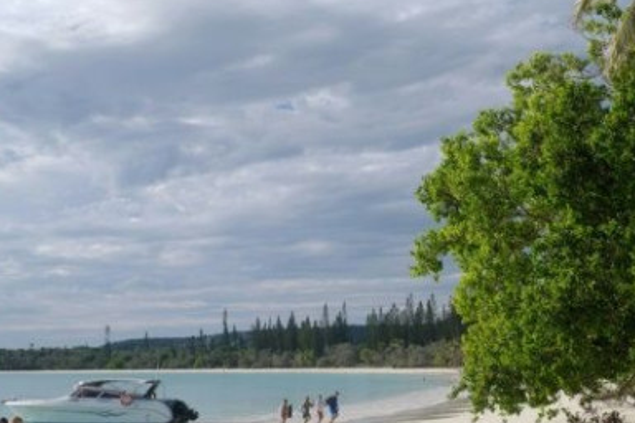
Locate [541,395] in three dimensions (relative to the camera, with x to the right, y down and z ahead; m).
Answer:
(4.15, 3.42, 16.96)

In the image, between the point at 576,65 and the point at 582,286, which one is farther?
the point at 576,65

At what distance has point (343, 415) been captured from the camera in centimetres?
5467

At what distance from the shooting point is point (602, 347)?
16233 millimetres

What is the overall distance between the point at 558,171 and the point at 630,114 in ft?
6.38

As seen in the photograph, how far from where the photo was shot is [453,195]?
20.2m

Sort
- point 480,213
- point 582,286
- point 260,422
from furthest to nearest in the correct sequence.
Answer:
point 260,422 > point 480,213 > point 582,286

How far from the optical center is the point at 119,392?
54088 mm

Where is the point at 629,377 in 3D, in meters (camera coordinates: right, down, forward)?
(6.67, 3.56, 19.47)

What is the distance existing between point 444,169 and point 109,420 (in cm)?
3936

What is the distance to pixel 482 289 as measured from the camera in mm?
17920

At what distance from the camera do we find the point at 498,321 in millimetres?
16669

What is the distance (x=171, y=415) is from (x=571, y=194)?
3928cm

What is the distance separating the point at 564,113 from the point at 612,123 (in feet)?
2.92

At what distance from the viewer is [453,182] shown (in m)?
19.2

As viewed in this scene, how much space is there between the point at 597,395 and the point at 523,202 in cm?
489

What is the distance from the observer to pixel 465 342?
18581mm

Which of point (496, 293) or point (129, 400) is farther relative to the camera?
point (129, 400)

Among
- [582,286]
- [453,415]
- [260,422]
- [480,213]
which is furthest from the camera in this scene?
[260,422]

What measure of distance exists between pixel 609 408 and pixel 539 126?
2166cm

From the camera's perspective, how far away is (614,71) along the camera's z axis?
56.9ft

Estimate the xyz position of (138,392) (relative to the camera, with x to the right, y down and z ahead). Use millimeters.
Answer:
(-10158, 10314, 53854)

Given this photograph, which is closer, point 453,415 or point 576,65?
point 576,65
